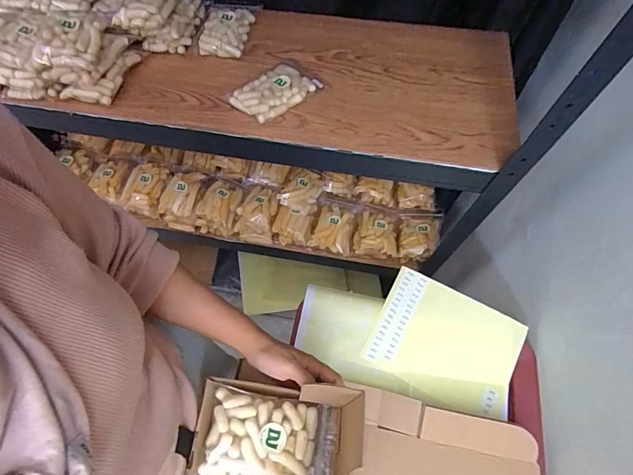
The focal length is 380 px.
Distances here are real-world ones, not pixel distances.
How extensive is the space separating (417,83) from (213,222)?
0.48m

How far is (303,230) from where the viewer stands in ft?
2.80

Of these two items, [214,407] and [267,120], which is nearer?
[214,407]

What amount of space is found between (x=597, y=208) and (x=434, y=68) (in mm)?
314

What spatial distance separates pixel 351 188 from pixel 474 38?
15.00 inches

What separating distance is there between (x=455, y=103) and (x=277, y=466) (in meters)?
0.56

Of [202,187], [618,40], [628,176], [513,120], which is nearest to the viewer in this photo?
[618,40]

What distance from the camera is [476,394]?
589 mm

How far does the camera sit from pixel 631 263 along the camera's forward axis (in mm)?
469

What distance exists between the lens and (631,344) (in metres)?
0.44

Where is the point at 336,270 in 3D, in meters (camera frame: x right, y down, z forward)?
(0.058, 0.107, 1.234)

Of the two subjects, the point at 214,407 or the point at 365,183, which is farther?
the point at 365,183

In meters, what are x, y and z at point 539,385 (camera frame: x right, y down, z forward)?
(0.323, 0.216, 0.586)

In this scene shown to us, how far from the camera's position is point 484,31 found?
688 mm

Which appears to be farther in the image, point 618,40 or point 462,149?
point 462,149

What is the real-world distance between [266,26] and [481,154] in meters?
0.43

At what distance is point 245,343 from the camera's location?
427 mm

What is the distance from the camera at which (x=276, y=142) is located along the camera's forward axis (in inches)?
21.82

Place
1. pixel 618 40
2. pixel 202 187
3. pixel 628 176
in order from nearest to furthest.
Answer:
pixel 618 40
pixel 628 176
pixel 202 187

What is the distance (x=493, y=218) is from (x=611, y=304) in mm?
328

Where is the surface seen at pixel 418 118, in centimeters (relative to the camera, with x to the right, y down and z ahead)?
(15.0, -17.7, 58.3)

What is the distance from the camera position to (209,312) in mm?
418

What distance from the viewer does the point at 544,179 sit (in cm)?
67.4
